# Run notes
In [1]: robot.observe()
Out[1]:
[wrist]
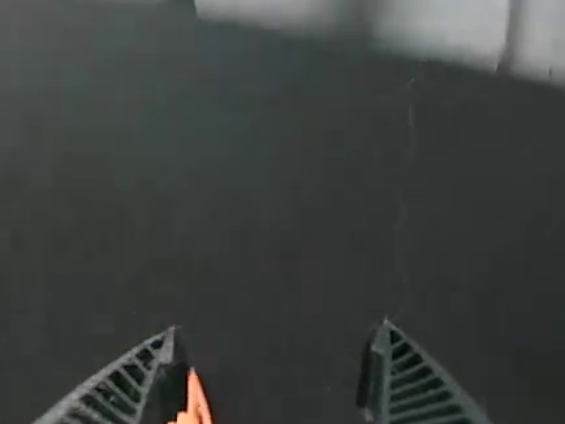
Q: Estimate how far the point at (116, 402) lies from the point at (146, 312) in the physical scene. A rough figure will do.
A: ~0.15m
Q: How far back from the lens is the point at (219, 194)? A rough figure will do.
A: ~0.29m
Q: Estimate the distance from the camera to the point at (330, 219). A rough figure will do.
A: ~0.28m
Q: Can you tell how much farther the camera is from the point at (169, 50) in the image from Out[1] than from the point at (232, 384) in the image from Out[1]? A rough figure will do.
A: ~0.13m
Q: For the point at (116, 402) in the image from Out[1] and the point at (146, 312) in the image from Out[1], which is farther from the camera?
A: the point at (146, 312) in the image from Out[1]
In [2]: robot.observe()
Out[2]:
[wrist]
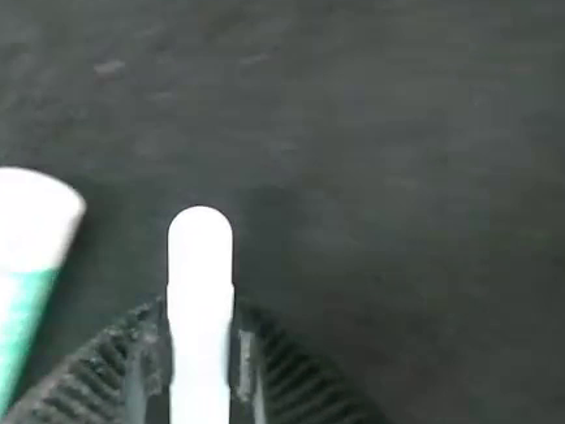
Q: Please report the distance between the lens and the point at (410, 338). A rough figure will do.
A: ~0.14m
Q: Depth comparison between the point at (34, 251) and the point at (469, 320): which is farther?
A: the point at (469, 320)
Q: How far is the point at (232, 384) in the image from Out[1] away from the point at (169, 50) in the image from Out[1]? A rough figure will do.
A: ~0.21m
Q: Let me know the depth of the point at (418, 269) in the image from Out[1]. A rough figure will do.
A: ~0.26m
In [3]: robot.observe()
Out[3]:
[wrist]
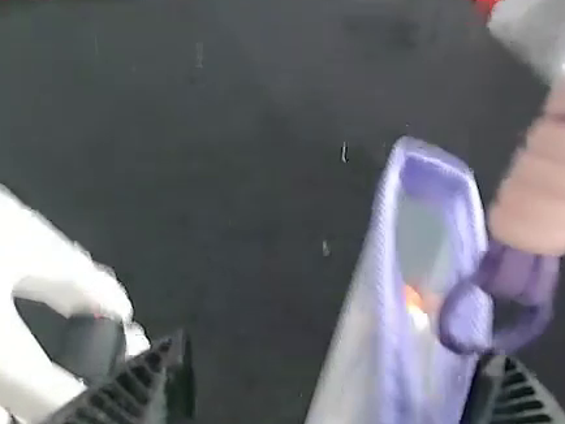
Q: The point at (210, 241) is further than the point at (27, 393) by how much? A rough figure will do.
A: ~0.22m
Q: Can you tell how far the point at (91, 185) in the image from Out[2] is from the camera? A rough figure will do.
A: ~0.12m
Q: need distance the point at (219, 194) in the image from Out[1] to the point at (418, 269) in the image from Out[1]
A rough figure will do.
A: ~0.10m
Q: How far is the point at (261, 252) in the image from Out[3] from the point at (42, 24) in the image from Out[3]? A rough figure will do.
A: ~0.32m
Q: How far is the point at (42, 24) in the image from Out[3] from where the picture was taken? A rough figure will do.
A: ~0.55m
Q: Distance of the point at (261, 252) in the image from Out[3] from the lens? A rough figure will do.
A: ~0.42m
